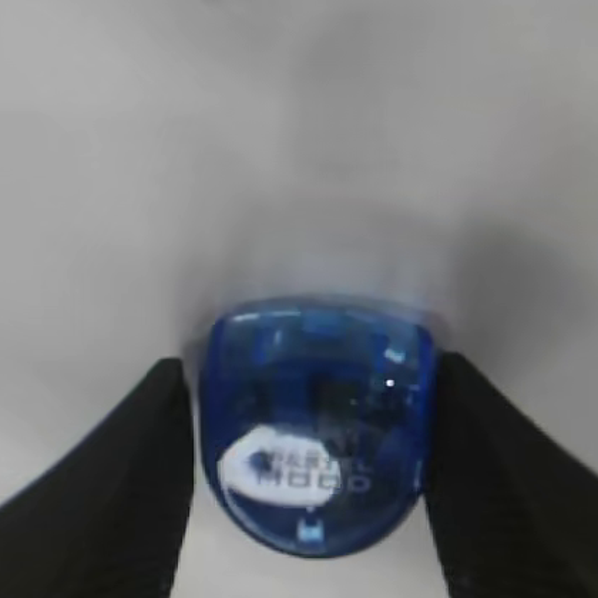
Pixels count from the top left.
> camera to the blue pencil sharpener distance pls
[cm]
10.5 cm
